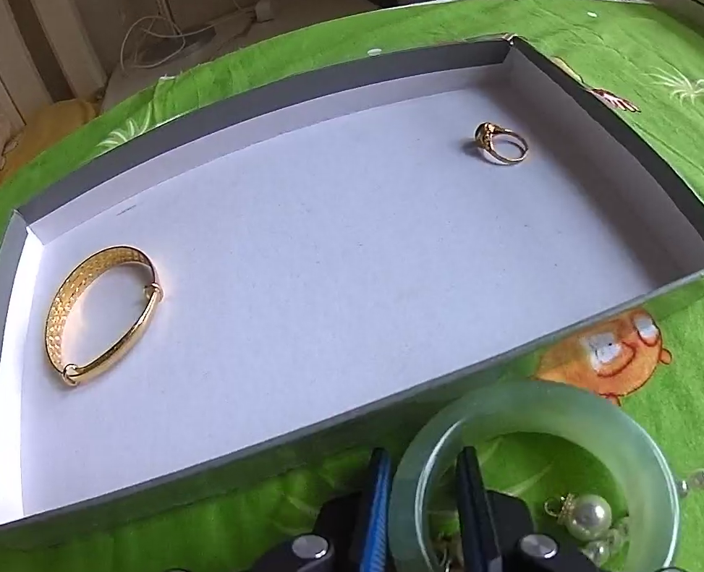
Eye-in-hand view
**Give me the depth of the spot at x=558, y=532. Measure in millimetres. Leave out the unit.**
102

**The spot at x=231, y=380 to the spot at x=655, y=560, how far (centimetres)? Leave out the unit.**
14.0

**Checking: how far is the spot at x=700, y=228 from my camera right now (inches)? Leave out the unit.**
5.0

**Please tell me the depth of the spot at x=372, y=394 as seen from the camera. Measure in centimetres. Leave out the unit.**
13.6

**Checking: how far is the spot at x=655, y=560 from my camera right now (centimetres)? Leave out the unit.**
7.6

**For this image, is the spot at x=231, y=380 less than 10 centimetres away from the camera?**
No

